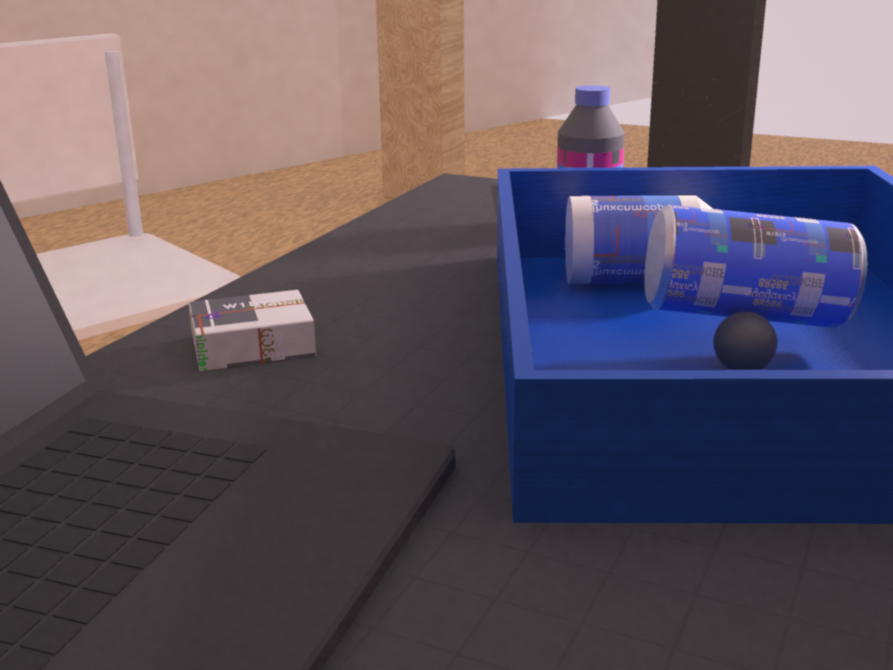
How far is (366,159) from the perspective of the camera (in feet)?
15.494

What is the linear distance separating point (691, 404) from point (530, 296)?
1.015ft

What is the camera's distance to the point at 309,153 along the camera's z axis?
15.307 ft

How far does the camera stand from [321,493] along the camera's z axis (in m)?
0.492

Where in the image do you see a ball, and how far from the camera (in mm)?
(745, 342), 611 mm

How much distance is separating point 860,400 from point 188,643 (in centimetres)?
30.3

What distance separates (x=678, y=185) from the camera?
82.1 cm

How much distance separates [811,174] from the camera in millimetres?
815

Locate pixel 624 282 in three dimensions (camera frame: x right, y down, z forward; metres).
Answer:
(0.133, -0.039, 0.770)

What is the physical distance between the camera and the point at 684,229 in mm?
619

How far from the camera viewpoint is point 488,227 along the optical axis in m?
0.938

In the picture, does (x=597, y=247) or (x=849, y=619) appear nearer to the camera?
(x=849, y=619)

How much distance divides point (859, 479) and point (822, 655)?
10.4 cm

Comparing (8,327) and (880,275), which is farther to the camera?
(880,275)

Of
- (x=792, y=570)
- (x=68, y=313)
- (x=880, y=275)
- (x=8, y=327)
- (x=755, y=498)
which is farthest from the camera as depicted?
(x=68, y=313)

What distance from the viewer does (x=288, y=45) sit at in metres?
4.436

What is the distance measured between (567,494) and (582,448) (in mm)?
25

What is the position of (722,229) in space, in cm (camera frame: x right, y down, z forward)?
(16.6, -6.3, 62.0)

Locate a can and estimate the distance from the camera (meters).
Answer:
[754,266], 0.616 meters
